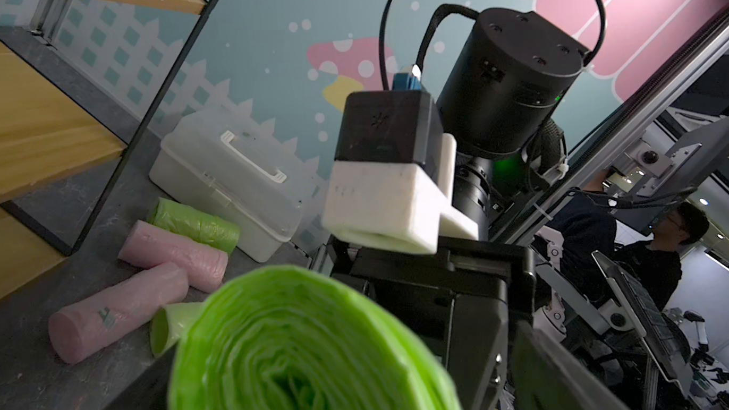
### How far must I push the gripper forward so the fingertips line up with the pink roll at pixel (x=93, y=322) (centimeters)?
Roughly 19 centimeters.

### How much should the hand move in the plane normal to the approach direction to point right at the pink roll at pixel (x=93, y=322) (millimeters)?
267 millimeters to the left / 217 millimeters down.

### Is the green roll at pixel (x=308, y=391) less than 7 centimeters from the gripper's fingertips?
Yep.

